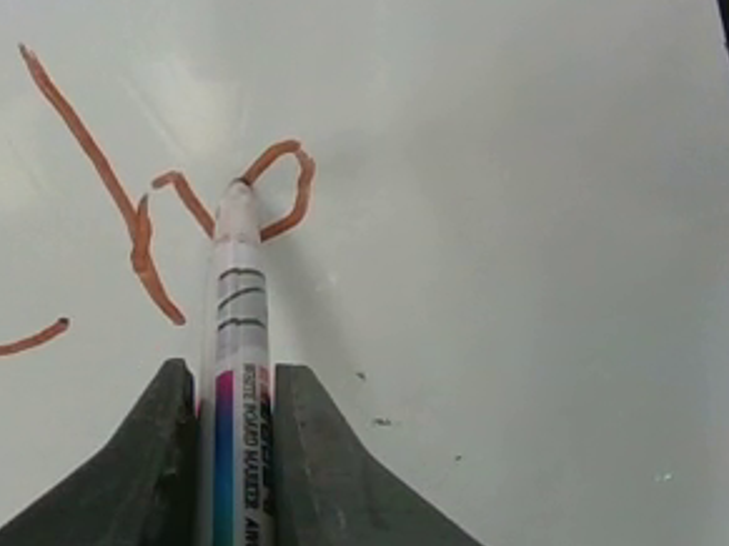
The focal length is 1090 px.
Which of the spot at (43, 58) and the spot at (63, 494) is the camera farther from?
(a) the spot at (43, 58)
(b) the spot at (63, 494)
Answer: a
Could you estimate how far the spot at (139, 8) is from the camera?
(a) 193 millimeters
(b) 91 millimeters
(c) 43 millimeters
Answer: a
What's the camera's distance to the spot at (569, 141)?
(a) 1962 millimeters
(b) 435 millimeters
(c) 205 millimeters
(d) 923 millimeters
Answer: c
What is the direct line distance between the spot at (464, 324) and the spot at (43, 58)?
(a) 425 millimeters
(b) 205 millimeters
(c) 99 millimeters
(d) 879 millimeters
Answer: c
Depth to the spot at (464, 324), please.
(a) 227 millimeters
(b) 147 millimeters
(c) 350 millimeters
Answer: a
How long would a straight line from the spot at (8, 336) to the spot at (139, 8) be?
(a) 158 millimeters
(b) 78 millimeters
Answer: b
